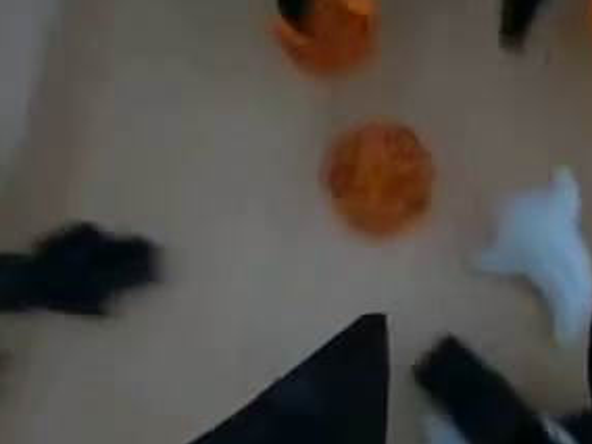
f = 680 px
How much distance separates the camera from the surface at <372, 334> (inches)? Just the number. 3.8
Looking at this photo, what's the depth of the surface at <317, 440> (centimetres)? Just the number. 6.7
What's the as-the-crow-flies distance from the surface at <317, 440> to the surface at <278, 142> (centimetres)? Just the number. 9.5
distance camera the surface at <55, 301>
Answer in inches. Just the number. 5.6
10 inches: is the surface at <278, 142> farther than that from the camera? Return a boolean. false
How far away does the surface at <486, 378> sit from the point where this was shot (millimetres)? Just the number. 127
